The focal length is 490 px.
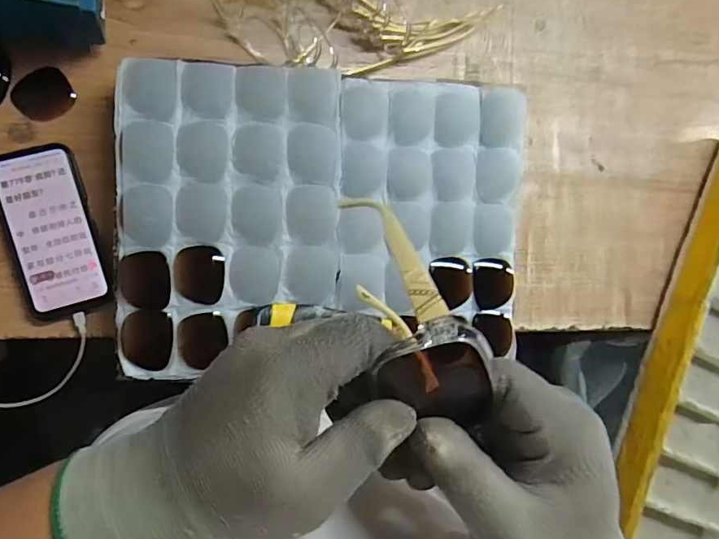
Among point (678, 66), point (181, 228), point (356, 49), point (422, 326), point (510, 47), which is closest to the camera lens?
point (422, 326)

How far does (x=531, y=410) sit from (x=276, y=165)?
1.102ft

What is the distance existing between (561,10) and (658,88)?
16.4cm

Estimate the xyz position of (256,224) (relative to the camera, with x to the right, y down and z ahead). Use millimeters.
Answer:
(-102, -43, 464)

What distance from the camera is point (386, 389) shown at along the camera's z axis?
0.227 metres

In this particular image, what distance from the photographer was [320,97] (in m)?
0.480

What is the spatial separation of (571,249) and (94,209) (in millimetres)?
575

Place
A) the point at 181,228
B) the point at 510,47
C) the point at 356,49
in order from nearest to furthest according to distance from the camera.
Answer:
the point at 181,228 < the point at 356,49 < the point at 510,47

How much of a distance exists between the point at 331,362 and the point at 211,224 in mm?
300

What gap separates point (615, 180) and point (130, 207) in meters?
0.591

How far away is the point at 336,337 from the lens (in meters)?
0.196

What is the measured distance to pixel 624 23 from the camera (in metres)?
0.687

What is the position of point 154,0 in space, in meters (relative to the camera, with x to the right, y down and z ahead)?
(-0.216, -0.283, 0.490)

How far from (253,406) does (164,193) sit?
1.043 feet

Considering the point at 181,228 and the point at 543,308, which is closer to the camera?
the point at 181,228

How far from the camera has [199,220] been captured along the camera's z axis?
44.6 centimetres

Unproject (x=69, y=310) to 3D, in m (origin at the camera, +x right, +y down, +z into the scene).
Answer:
(-0.290, 0.041, 0.451)

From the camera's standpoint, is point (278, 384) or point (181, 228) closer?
point (278, 384)

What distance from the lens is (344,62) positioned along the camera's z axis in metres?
0.557

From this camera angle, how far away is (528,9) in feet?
2.104

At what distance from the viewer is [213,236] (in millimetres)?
451

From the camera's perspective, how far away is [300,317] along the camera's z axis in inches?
18.10

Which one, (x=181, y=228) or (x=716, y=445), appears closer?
(x=181, y=228)
